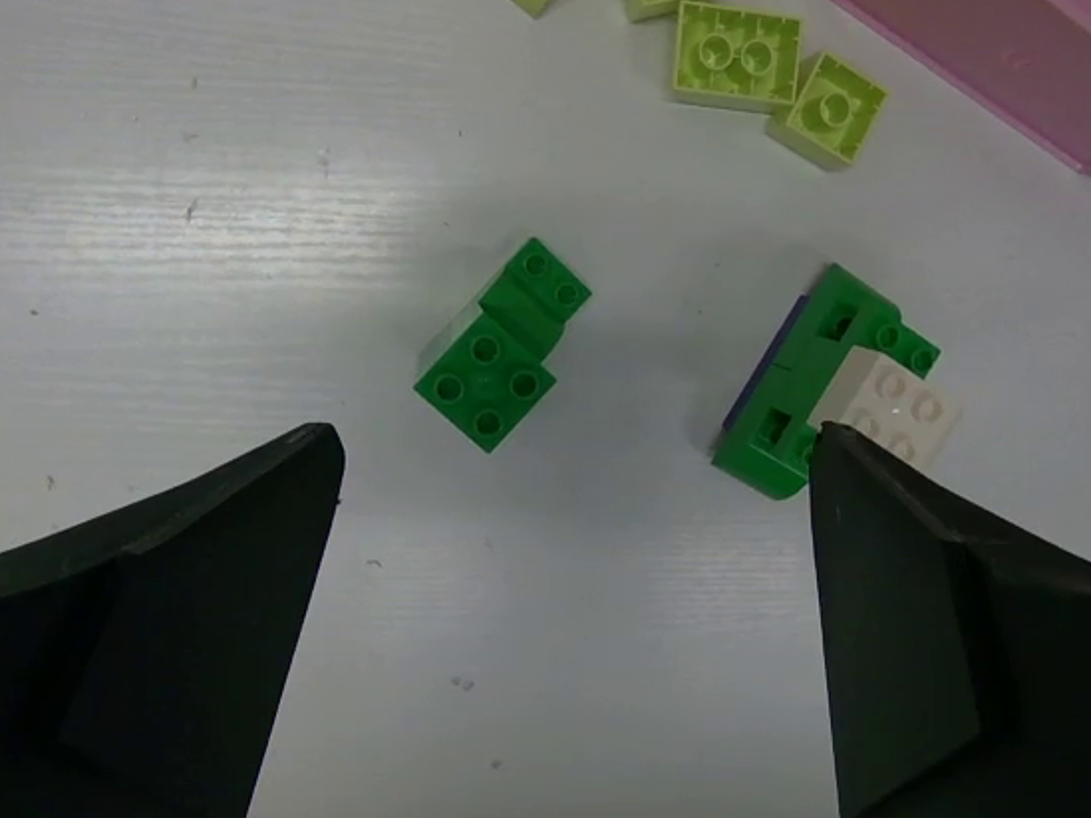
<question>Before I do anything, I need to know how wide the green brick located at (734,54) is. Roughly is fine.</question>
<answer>45 mm</answer>
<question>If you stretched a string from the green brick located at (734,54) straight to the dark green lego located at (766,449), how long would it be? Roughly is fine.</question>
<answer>147 mm</answer>
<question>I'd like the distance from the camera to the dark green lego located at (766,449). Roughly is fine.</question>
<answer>293 mm</answer>
